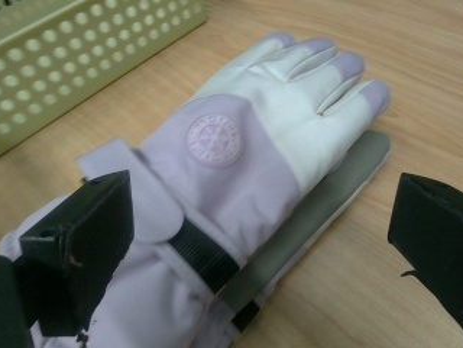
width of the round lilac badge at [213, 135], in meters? Something like 0.027 m.
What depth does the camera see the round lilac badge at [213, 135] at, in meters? 0.160 m.
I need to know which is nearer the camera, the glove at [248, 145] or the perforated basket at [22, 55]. The glove is closest.
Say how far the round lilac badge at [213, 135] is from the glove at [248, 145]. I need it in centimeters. Straight line: 1.9 cm.
